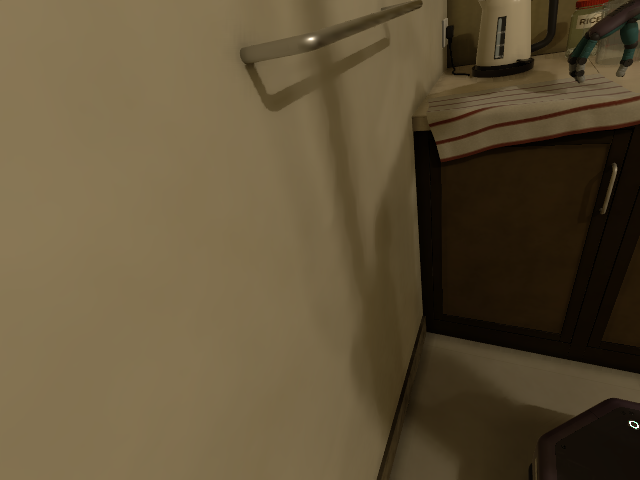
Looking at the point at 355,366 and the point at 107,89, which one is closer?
the point at 107,89

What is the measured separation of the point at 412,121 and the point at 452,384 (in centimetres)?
87.0

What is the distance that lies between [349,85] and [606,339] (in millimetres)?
1129

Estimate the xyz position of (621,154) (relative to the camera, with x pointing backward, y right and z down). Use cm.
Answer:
(-77.4, 68.1, -19.3)

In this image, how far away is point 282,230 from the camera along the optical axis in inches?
15.90

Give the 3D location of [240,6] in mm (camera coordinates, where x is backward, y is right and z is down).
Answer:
(-312, -72, -213)

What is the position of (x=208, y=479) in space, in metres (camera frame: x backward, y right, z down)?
(-0.326, -0.106, 0.228)

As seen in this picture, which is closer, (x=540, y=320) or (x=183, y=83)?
(x=183, y=83)

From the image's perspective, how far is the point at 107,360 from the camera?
22.9 cm

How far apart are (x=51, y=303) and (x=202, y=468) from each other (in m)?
0.217

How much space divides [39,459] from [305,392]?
0.338 m

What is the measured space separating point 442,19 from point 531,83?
446 mm

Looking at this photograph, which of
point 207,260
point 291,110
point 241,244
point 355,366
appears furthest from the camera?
point 355,366

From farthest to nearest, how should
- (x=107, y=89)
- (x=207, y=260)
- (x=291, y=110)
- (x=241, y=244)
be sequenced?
(x=291, y=110)
(x=241, y=244)
(x=207, y=260)
(x=107, y=89)

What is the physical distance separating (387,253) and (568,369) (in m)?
0.831

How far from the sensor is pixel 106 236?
0.727 ft

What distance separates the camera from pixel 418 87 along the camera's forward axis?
0.953 meters

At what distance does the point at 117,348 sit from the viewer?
23.4 cm

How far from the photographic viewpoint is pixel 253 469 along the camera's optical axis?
391mm

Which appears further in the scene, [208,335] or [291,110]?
[291,110]

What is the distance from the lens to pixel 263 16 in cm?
34.2

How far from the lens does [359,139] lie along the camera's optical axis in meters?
0.596

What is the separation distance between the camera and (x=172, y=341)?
27.5 cm
